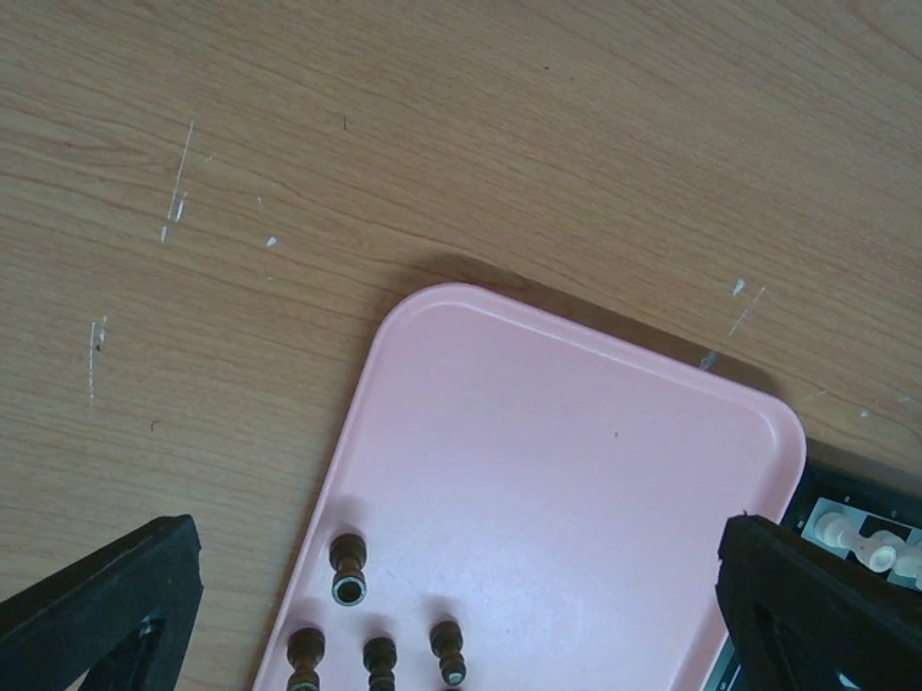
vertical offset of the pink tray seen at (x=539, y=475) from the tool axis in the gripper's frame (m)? 0.093 m down
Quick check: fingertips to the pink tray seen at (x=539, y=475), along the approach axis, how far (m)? 0.142 m
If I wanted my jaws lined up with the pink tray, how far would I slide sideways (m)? 0.037 m right
